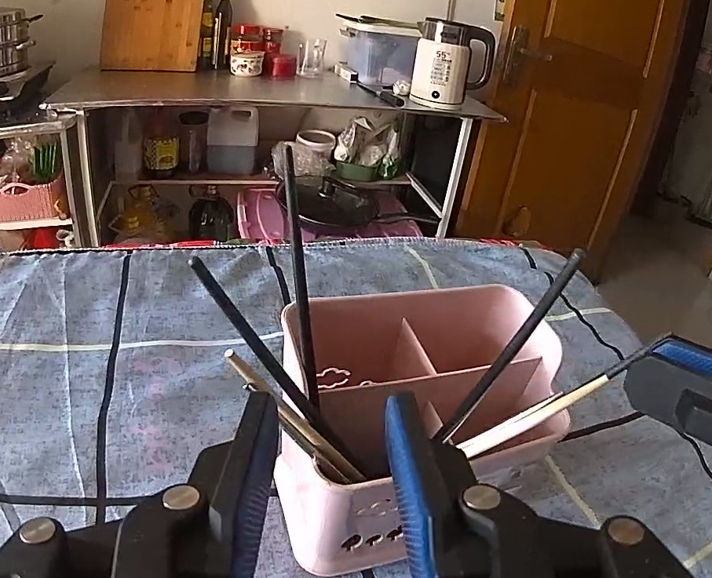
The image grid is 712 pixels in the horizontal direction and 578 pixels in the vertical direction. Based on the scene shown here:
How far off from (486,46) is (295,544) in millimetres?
1255

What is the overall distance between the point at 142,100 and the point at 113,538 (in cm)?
113.9

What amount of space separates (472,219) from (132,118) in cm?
114.5

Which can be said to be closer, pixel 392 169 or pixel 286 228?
pixel 286 228

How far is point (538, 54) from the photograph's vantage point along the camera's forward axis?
1254mm

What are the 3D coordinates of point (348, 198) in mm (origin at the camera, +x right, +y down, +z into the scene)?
(-22, -267, 1405)

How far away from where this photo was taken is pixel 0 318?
378 millimetres

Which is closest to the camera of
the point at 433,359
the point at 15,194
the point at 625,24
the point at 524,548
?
the point at 524,548

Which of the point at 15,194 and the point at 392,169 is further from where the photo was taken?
the point at 392,169

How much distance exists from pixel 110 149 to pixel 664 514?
1519 mm

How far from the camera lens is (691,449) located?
0.365 metres

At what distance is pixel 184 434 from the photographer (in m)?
0.323

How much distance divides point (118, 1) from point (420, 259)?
50.20 inches

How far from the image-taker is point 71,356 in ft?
1.196

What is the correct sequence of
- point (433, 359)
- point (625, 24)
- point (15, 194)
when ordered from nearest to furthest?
point (433, 359) < point (15, 194) < point (625, 24)

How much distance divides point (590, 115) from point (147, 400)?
1.641 metres

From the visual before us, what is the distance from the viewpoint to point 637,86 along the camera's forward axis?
144.0cm

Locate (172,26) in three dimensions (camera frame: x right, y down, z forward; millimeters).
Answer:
(-544, -788, 1216)

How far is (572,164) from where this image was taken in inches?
61.85

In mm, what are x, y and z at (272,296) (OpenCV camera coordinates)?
(-83, 8, 474)

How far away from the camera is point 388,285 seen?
1.712 ft

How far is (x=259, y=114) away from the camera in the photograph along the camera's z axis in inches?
58.44

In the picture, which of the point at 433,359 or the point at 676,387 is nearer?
the point at 676,387
